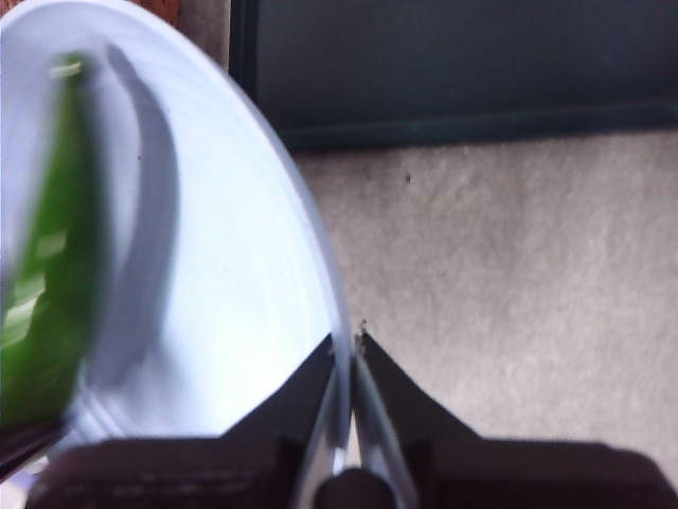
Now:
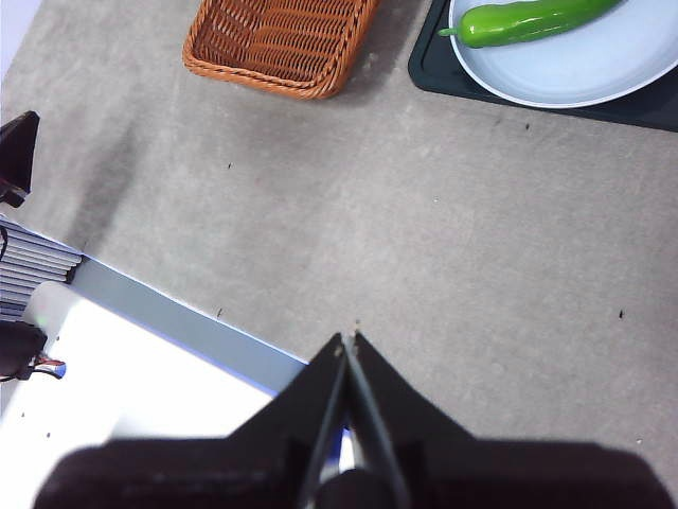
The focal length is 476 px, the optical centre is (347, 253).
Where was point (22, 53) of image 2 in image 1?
out of view
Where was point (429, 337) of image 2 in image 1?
out of view
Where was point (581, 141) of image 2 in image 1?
[491, 185]
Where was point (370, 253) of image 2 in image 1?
hidden
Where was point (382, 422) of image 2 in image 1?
on the gripper
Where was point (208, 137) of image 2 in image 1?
hidden
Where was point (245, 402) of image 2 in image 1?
out of view
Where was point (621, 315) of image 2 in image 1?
hidden
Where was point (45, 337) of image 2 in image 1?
out of view
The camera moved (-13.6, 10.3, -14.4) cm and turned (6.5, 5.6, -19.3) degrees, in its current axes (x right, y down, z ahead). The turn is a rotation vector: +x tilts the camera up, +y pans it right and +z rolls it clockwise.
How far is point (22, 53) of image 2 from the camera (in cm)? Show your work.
Match in image 1: out of view, so can't triangulate
Estimated depth ~ 73.5 cm
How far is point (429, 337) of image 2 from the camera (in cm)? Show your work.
Match in image 1: out of view, so can't triangulate
Estimated depth ~ 39.0 cm
